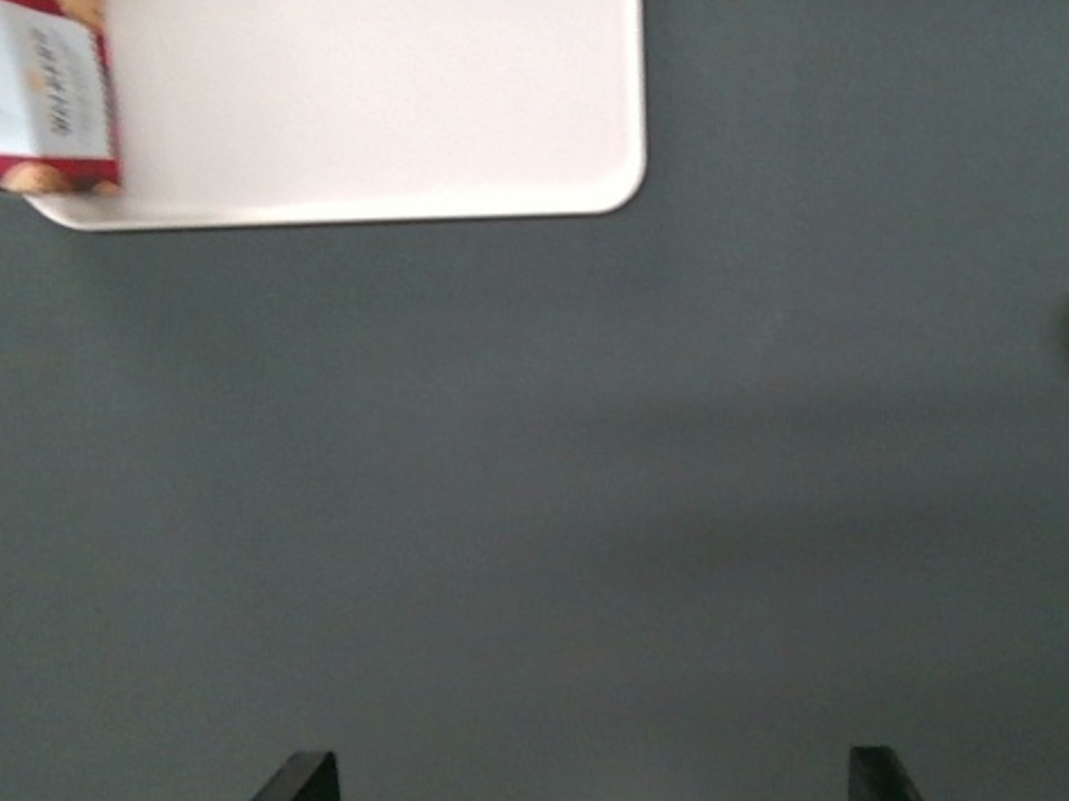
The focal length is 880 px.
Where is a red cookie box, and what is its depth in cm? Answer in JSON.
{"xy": [19, 46], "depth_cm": 45.5}
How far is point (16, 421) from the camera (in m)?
0.565
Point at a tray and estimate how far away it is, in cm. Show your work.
Position in the image: (354, 68)
Endpoints: (115, 75), (642, 75)
Span in the image = 642 - 115 = 527 px
True span ~ 31.7 cm
Depth = focal length * true span / span in the image = 880 * 31.7 / 527 = 52.9 cm
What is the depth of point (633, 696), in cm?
64.8
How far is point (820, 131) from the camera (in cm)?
54.4
